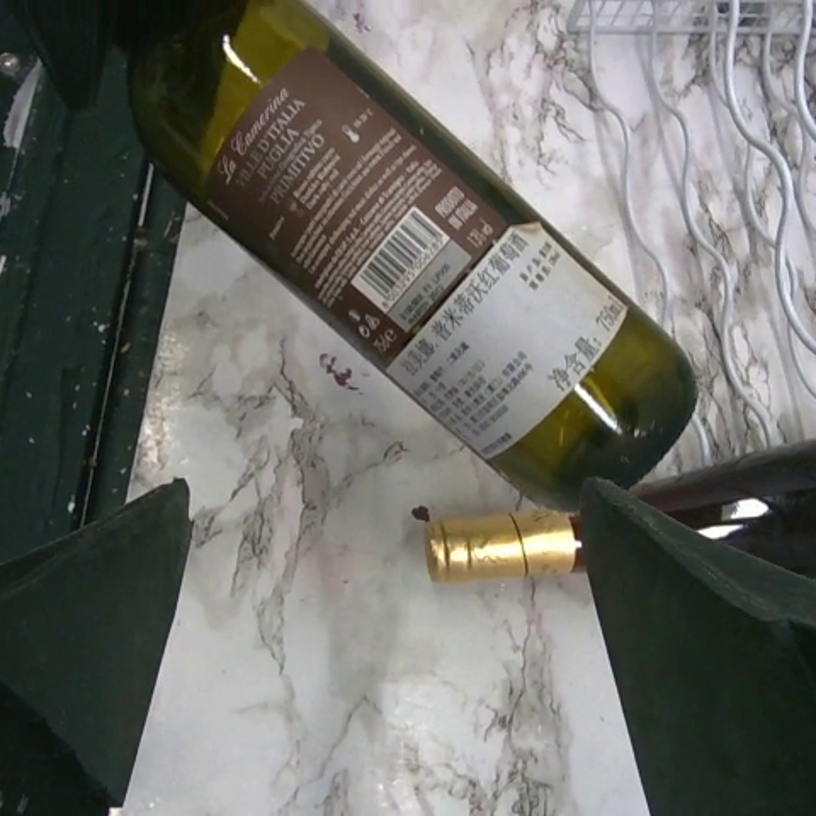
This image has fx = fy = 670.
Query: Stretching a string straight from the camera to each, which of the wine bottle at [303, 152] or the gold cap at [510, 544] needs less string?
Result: The wine bottle
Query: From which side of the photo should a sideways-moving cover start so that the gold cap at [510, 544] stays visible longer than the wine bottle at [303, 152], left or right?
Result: Left
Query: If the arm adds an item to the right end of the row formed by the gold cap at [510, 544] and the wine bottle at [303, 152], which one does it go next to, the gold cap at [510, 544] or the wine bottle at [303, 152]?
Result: The gold cap
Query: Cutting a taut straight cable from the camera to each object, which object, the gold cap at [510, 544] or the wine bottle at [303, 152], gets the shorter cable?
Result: The wine bottle
